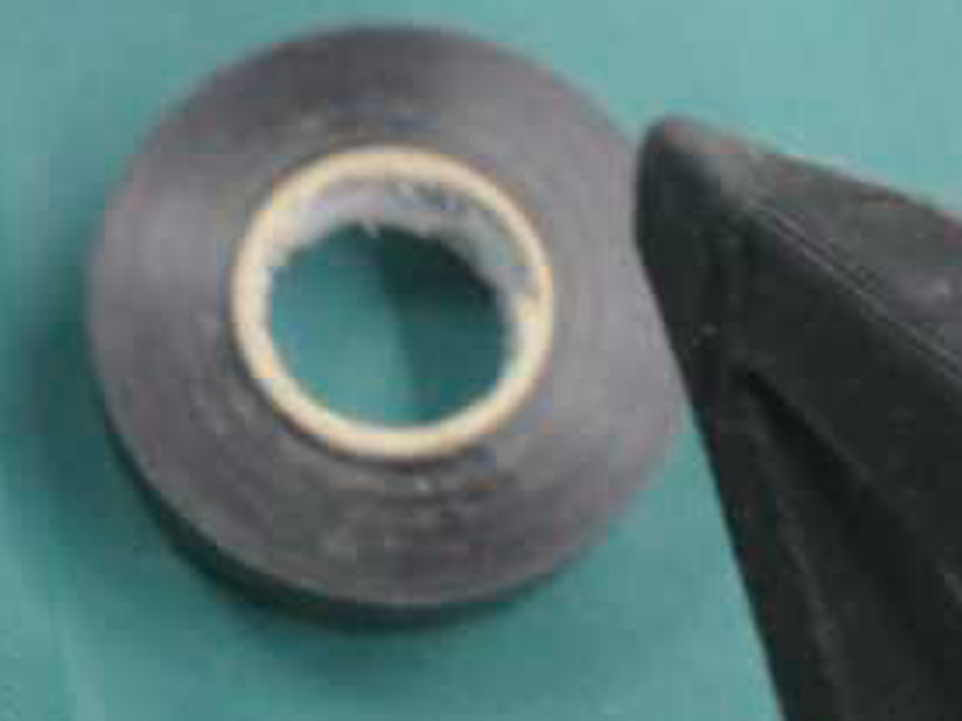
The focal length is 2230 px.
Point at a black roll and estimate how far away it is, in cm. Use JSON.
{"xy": [187, 341], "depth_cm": 25.3}
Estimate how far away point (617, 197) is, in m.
0.260
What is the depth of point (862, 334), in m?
0.117
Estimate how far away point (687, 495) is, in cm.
26.3
